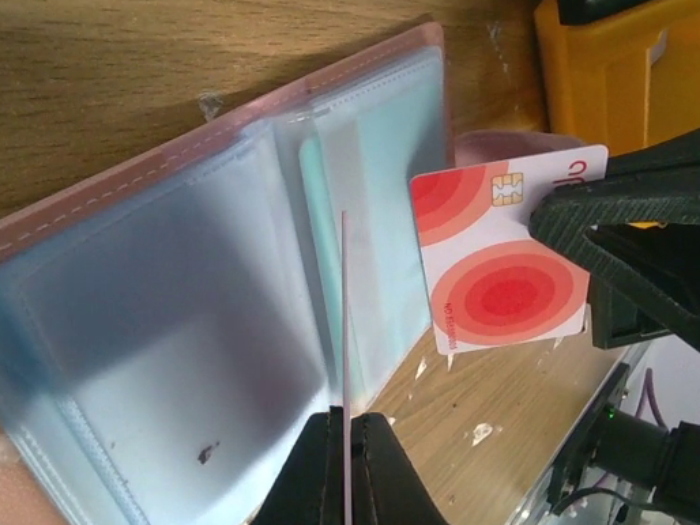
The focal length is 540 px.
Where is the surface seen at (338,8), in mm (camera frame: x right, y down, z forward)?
(-3, -62, 129)

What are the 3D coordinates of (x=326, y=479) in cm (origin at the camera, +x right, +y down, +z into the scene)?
(-0.3, 2.8, 6.9)

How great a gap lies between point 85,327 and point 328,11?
0.295 ft

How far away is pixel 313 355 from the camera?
146mm

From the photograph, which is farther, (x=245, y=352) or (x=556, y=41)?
(x=556, y=41)

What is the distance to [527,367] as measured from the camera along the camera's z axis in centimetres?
33.4

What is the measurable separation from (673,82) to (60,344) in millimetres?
314

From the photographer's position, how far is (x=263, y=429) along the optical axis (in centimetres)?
13.8

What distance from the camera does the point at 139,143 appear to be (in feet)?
0.331

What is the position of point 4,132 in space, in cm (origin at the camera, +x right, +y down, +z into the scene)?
(-5.4, -2.1, 8.3)

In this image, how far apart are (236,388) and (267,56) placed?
0.250 feet

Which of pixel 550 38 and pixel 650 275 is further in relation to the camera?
pixel 550 38

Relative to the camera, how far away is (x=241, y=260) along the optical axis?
116 mm

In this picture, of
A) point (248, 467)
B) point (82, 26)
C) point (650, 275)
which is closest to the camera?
point (82, 26)

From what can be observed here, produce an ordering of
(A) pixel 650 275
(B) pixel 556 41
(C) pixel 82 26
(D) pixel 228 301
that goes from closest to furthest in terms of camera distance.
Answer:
1. (C) pixel 82 26
2. (D) pixel 228 301
3. (A) pixel 650 275
4. (B) pixel 556 41

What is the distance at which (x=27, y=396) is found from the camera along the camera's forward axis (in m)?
0.087

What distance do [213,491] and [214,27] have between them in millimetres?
105

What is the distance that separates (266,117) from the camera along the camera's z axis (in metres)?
0.115

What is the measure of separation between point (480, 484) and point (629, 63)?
9.81 inches

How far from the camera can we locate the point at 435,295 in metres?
0.180

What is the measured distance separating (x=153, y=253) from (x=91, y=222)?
0.013 meters

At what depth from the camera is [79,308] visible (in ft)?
0.295
